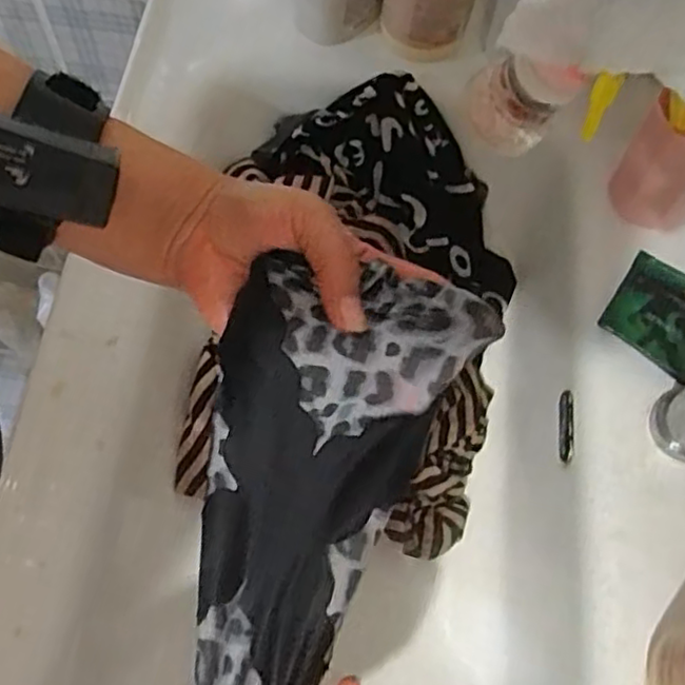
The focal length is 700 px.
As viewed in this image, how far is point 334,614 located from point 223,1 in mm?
543

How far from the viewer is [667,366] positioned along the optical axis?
1.547ft

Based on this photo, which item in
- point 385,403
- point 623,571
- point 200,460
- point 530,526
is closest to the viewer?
point 385,403

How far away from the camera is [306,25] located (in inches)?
23.91

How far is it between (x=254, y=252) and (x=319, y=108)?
33.1 cm

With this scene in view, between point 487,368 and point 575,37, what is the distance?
411 mm

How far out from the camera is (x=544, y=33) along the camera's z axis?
25.9cm

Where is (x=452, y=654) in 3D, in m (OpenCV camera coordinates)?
(0.082, 0.233, 0.515)

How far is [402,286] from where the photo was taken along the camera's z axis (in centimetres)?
30.1

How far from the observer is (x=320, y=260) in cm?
29.9

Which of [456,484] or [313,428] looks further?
[456,484]

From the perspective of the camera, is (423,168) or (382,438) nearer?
(382,438)

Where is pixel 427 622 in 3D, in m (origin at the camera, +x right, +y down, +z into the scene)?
(0.065, 0.215, 0.531)

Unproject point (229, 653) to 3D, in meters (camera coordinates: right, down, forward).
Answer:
(-0.050, 0.138, 0.304)

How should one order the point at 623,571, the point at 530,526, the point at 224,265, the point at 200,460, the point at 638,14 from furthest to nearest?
the point at 530,526 → the point at 200,460 → the point at 623,571 → the point at 224,265 → the point at 638,14

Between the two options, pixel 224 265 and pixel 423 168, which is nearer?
pixel 224 265

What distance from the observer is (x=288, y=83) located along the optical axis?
61.0 centimetres

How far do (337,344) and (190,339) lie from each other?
0.913 feet

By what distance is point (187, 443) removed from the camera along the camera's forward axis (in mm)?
524

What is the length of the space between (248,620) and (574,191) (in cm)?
45.3

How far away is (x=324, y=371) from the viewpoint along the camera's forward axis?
0.297 m

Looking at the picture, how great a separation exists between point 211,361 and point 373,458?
0.272 meters

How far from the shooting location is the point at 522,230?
24.87 inches
